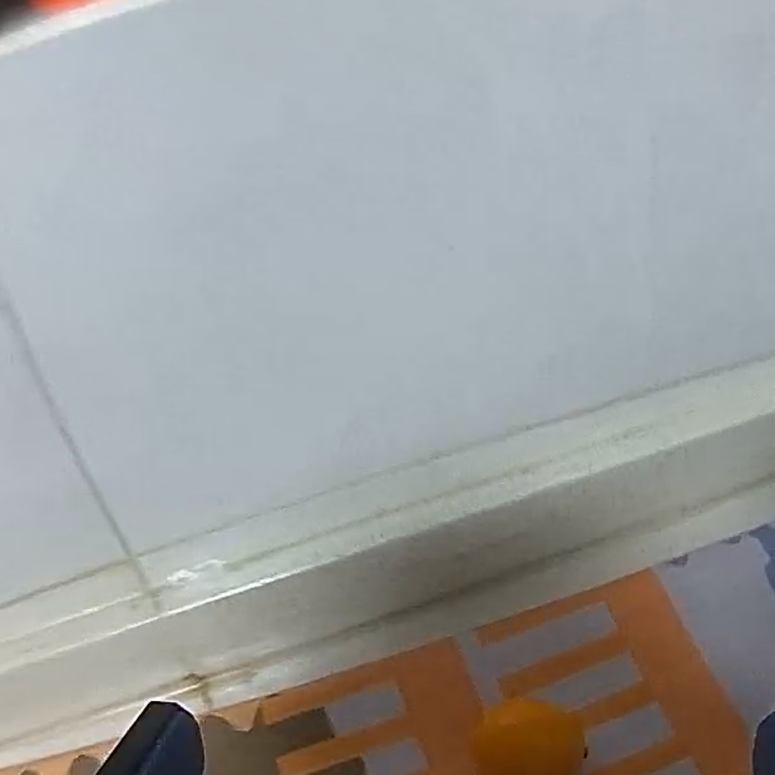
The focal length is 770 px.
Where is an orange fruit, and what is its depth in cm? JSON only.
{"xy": [524, 746], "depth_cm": 24.3}
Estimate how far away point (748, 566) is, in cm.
31.5
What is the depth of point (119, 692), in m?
0.285
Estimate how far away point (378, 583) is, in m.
0.302
